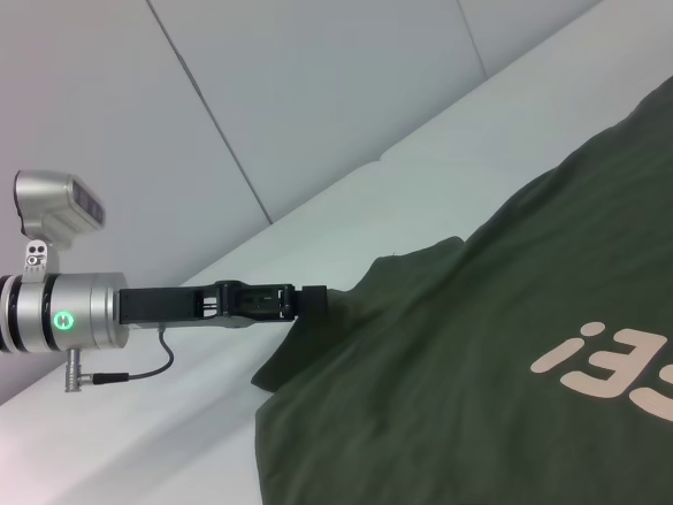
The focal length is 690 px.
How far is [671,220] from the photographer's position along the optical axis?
46.3 cm

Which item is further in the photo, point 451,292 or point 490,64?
point 490,64

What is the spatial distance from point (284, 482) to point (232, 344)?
0.234 metres

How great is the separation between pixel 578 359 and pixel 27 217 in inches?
14.13

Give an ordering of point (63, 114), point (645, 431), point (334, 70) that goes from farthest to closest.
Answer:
1. point (334, 70)
2. point (63, 114)
3. point (645, 431)

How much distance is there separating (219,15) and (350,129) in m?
0.221

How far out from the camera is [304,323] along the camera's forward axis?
1.848 feet

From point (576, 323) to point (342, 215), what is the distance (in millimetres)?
411

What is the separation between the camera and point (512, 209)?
569 millimetres

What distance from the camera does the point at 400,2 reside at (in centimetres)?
92.9

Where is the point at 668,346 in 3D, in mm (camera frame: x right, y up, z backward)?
(169, -48, -359)

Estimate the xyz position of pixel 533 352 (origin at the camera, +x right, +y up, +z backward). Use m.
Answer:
(0.113, -0.058, -0.404)

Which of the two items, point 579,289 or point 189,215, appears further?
point 189,215

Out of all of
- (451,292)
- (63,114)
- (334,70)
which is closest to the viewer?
(451,292)

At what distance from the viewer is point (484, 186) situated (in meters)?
0.670

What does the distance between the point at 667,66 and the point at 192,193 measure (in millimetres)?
542

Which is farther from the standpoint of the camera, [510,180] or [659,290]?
[510,180]

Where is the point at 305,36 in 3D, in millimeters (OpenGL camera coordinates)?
(-39, 272, -879)

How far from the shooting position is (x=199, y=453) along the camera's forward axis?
1.615 ft

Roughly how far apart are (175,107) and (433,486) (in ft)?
1.988

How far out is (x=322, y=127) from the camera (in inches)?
35.93

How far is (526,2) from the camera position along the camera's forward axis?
3.333ft

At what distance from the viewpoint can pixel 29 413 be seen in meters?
0.714
